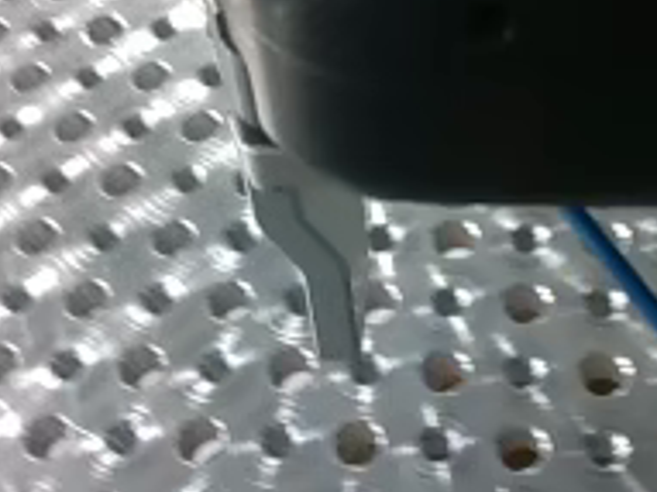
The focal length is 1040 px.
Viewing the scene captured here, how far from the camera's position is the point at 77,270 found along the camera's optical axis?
21.6 cm

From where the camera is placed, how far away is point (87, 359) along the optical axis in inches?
8.02

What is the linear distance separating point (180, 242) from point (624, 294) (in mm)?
89

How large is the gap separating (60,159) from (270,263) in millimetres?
57

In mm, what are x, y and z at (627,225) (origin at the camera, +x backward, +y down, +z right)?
(-192, -4, 56)

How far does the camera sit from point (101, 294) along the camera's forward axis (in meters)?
0.211

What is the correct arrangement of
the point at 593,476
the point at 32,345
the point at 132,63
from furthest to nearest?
the point at 132,63, the point at 32,345, the point at 593,476

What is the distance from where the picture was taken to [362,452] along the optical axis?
0.179m

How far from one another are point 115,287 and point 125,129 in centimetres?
4.1

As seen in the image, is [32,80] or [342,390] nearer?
[342,390]

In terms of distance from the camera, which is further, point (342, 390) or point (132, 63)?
point (132, 63)

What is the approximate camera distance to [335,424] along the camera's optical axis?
184mm

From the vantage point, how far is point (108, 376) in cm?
20.0

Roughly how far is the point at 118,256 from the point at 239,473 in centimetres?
5.6

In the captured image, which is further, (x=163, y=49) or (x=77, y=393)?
(x=163, y=49)

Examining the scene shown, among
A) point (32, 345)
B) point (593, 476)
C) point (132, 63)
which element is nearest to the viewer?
point (593, 476)

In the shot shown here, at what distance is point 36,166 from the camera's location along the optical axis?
233 millimetres

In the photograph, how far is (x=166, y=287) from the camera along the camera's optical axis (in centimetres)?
20.9

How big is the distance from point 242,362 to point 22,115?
0.086m

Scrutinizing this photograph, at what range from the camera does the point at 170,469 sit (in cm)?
18.6

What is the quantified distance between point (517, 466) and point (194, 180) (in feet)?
0.307

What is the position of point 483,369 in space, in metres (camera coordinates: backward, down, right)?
(-0.182, 0.022, 0.027)

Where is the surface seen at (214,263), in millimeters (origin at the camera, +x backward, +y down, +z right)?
(-209, 3, -22)
